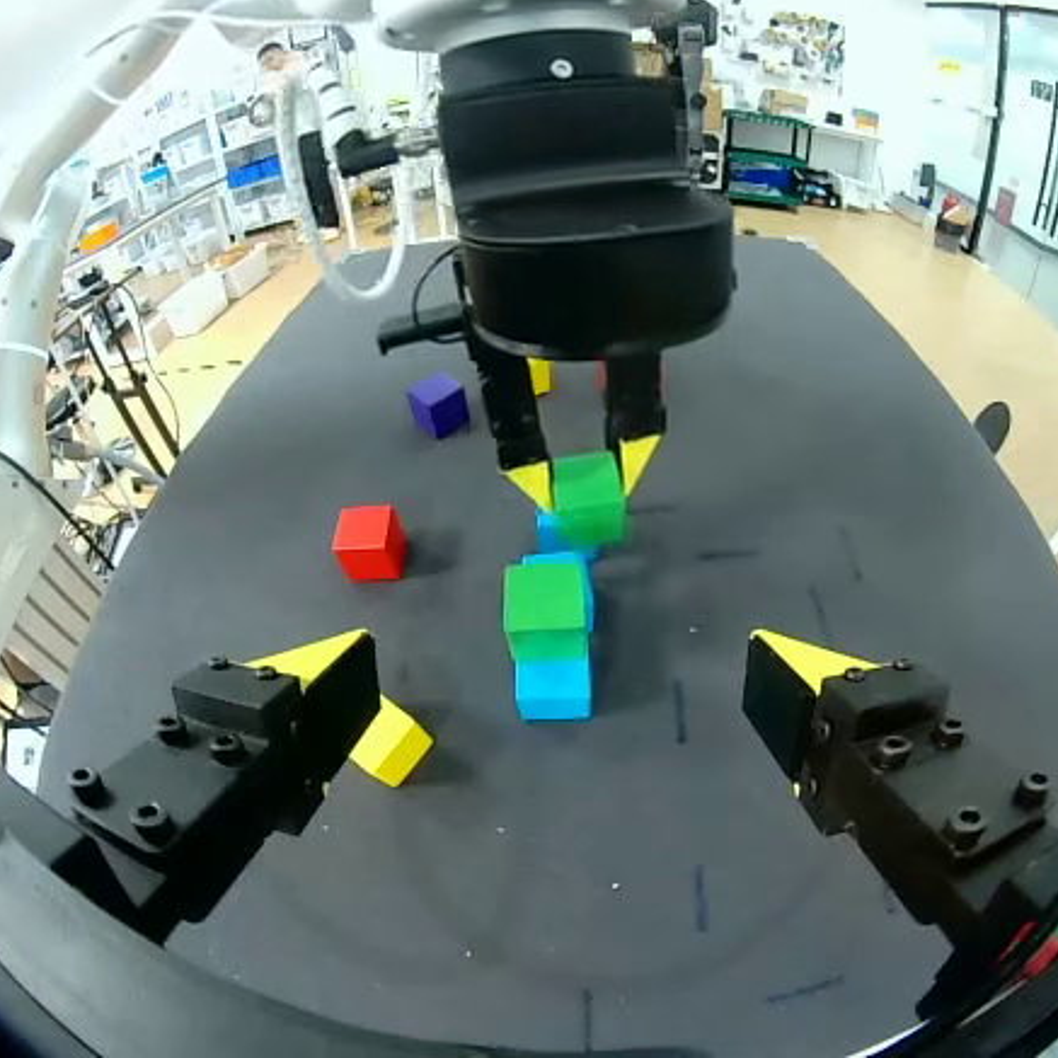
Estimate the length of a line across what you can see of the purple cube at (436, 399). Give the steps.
Real size ~ 4.2 cm
Edges: (426, 379), (453, 433)
Size in pixels = sqrt((453 - 426)**2 + (433 - 379)**2) = 60 px
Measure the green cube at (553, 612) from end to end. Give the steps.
Real size ~ 3.0 cm
Edges: (504, 612), (584, 612)
Size in pixels = 584 - 504 = 80 px
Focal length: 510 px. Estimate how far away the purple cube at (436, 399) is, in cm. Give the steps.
Distance from the camera = focal length * real size / size in pixels = 510 * 4.2 / 60 = 35.7 cm
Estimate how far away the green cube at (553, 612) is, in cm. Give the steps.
Distance from the camera = focal length * real size / size in pixels = 510 * 3.0 / 80 = 19.1 cm
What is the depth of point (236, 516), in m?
0.294
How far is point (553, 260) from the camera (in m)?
0.097
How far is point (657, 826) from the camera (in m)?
0.169
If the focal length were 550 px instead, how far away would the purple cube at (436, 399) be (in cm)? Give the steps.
Distance from the camera = focal length * real size / size in pixels = 550 * 4.2 / 60 = 38.5 cm
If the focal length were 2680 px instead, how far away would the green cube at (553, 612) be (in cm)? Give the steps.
Distance from the camera = focal length * real size / size in pixels = 2680 * 3.0 / 80 = 100.5 cm
